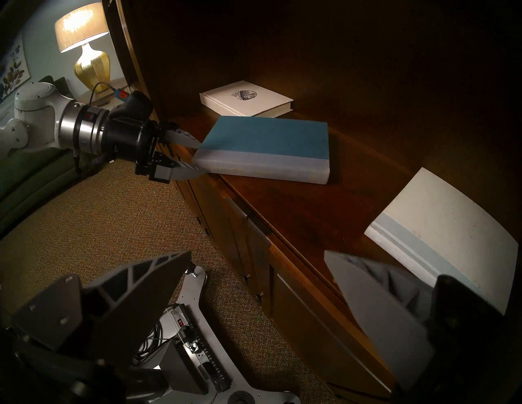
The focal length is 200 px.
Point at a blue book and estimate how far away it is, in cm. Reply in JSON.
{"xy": [249, 146], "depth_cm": 36.3}
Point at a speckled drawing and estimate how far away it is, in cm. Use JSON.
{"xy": [245, 94], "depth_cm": 53.6}
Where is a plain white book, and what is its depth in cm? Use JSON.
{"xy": [432, 227], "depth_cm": 24.0}
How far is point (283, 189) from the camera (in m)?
0.33
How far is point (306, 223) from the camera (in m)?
0.28
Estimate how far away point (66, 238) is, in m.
1.19
